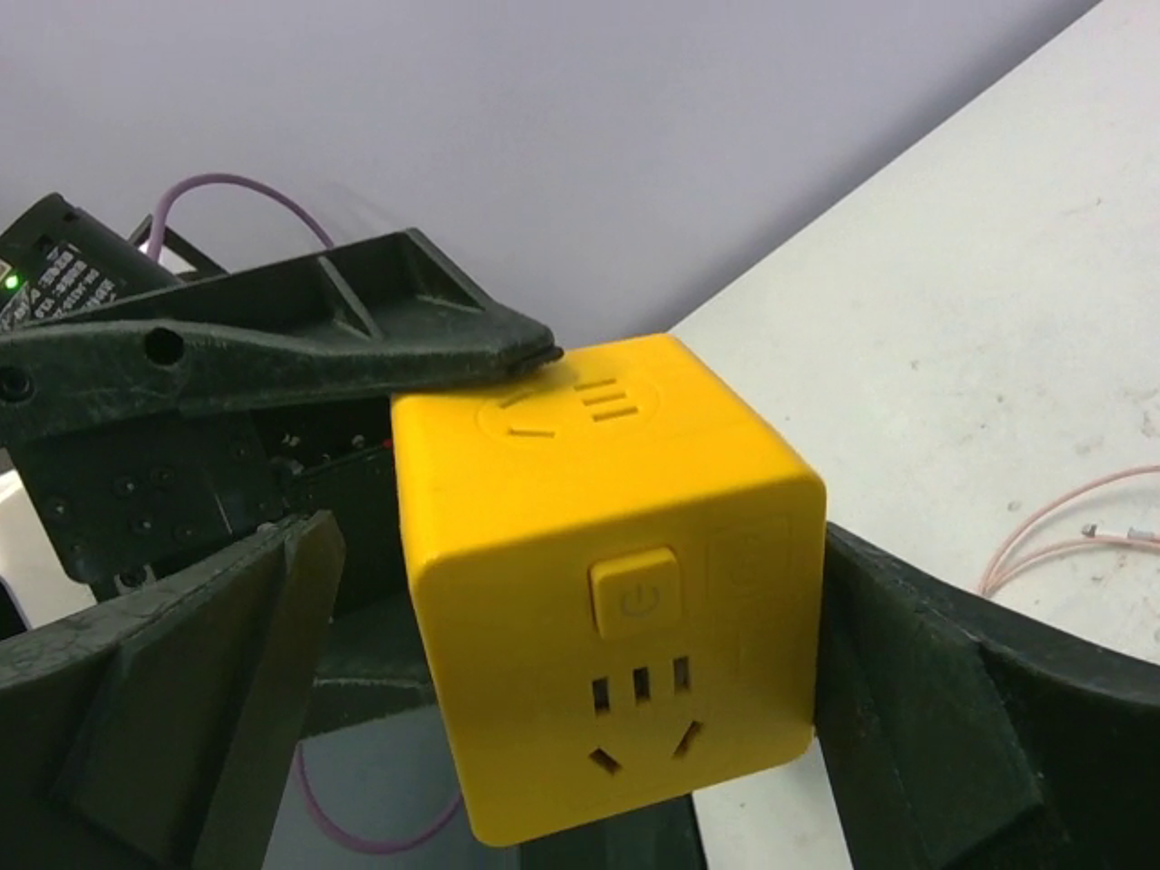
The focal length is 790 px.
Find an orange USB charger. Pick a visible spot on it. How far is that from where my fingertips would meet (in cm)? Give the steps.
Where the fingertips would meet: at (558, 530), depth: about 14.9 cm
Orange USB charger: at (615, 502), depth: about 10.4 cm
Forward = object depth - fingertip depth = 10.4 - 14.9 = -4.5 cm
Right of the fingertips: about 0.8 cm
Down from the fingertips: about -0.9 cm
Straight-line distance = sqrt(forward^2 + right^2 + down^2) = sqrt((-4.5)^2 + 0.8^2 + (-0.9)^2) = 4.7 cm
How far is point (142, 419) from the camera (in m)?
0.18
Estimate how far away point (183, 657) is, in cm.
9.2
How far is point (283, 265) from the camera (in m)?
0.18
